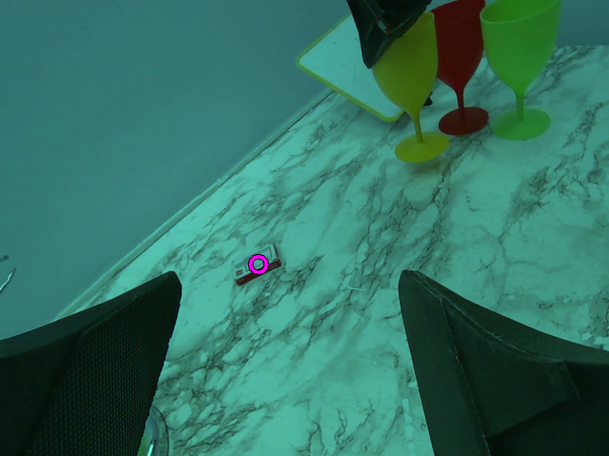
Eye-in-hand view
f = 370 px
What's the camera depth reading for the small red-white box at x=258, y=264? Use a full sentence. The distance from the camera to the small red-white box at x=258, y=264 comes out to 52.3 cm.
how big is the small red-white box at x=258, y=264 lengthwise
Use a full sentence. In real life, the small red-white box at x=258, y=264 is about 6.8 cm long.
